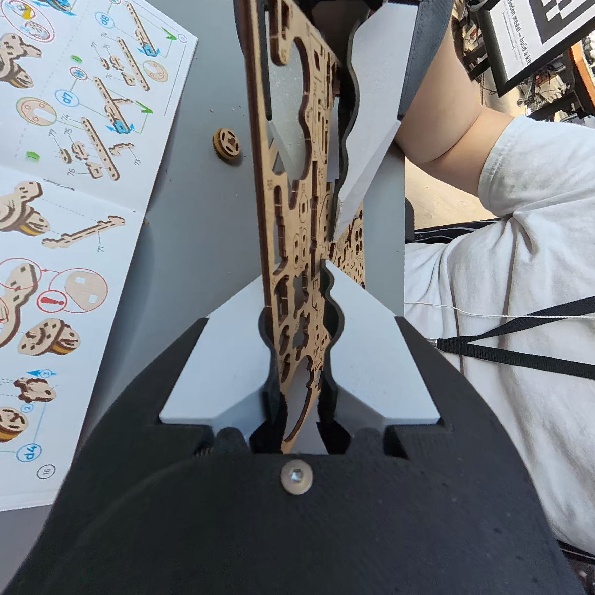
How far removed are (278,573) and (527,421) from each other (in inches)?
12.42

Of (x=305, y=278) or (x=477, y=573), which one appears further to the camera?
(x=305, y=278)

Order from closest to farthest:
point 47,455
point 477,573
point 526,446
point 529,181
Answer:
point 477,573
point 47,455
point 526,446
point 529,181

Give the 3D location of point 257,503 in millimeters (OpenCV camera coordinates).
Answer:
(-7, 36, 48)

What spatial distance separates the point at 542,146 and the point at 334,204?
31.3 centimetres

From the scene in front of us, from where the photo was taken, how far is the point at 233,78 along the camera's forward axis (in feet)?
0.72

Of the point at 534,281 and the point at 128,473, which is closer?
the point at 128,473

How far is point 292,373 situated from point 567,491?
29.7 centimetres

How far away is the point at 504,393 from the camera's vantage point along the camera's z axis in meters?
0.27

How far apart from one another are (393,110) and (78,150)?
6.62 inches

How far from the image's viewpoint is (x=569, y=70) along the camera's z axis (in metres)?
1.78

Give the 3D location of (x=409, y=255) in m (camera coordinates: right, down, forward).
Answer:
(0.163, -0.062, 0.382)

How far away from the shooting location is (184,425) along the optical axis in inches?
2.57

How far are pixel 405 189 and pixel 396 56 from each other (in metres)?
1.73

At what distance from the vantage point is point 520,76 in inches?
22.99

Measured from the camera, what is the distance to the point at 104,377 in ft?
0.49

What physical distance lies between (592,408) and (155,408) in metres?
0.34

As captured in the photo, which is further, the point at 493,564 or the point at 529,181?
the point at 529,181

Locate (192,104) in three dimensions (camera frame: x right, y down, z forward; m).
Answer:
(-0.077, -0.142, 0.196)

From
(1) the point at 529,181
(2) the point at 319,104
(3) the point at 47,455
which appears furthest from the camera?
(1) the point at 529,181

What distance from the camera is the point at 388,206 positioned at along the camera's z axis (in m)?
0.31

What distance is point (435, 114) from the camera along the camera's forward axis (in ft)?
0.93

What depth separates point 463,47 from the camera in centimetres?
214.1
